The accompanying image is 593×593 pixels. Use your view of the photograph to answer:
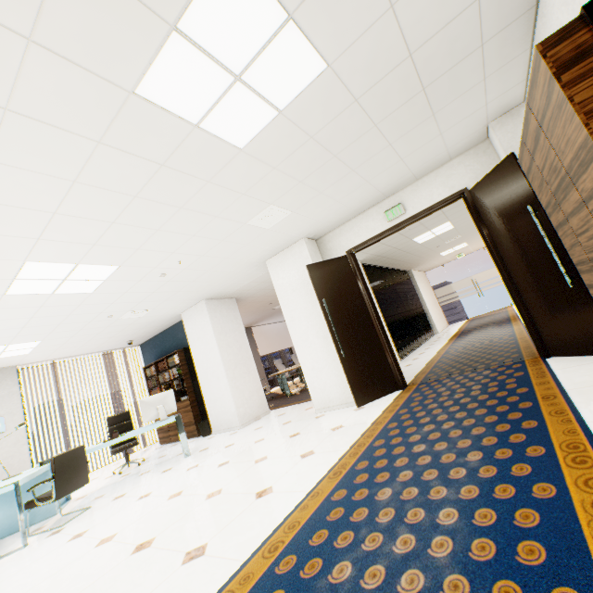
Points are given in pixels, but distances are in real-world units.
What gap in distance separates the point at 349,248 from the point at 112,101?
400 centimetres

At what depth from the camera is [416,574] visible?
1304mm

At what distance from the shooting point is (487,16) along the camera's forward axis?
7.43ft

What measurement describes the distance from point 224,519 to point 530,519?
2171 mm

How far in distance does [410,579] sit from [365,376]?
3.55 metres

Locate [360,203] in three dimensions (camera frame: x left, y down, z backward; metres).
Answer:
(-1.03, -1.49, -4.75)

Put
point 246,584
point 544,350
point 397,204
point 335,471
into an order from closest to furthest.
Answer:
point 246,584
point 335,471
point 544,350
point 397,204

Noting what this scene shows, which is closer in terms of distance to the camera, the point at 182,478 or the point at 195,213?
the point at 195,213

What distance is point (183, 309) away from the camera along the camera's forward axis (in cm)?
724

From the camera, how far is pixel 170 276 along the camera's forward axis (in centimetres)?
502

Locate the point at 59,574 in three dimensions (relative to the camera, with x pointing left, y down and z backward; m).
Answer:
(2.00, 2.36, -2.51)

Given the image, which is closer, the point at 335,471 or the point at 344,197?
the point at 335,471

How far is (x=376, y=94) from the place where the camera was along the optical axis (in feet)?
8.67

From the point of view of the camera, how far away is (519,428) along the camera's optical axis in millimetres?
2252

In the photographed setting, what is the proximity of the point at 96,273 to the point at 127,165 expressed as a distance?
2.21 meters

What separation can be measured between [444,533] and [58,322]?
20.8 feet

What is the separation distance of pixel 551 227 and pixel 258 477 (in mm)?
4185

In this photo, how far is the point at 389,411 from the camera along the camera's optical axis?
383cm

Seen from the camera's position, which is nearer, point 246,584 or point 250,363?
point 246,584

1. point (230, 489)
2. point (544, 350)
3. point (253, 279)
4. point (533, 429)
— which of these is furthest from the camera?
point (253, 279)

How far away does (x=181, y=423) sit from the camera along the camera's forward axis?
556 cm

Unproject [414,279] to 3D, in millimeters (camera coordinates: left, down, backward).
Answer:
(-5310, -771, -13328)

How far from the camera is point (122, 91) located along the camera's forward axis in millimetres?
1900
